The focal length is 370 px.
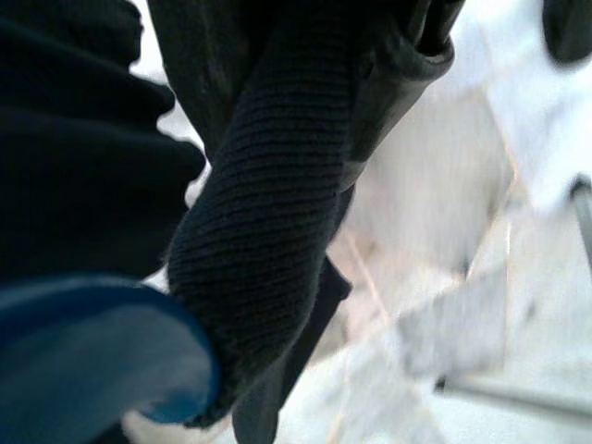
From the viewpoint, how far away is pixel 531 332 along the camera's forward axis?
2.267ft

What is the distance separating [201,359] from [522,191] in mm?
700

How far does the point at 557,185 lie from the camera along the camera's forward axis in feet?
2.041

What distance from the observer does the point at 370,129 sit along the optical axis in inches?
2.73

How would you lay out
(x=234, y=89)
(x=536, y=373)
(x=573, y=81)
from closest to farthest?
(x=234, y=89)
(x=573, y=81)
(x=536, y=373)

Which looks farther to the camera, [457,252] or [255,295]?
[457,252]

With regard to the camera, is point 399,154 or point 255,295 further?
point 399,154

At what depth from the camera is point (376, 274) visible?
68.8 cm

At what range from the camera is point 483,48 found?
1.915 feet

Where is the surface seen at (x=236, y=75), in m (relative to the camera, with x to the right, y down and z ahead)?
(-0.010, -0.025, 0.059)

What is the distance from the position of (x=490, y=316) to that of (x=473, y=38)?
1.607 feet

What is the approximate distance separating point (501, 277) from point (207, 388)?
0.720 metres

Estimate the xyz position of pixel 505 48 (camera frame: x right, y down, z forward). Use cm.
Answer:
(33.2, -28.7, 58.1)

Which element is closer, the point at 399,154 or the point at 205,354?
the point at 205,354

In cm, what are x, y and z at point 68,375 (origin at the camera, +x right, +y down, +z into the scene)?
(-3.1, 2.0, 5.0)

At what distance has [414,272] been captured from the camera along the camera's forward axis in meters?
0.681

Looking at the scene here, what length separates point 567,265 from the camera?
2.141 ft

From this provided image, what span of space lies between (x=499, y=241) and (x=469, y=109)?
0.239 metres

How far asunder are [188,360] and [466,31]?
2.233ft

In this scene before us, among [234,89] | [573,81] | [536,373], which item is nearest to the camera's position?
[234,89]

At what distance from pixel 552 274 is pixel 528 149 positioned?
0.763ft

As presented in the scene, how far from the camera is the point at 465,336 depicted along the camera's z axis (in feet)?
2.309

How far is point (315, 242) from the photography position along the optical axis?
6.2 centimetres
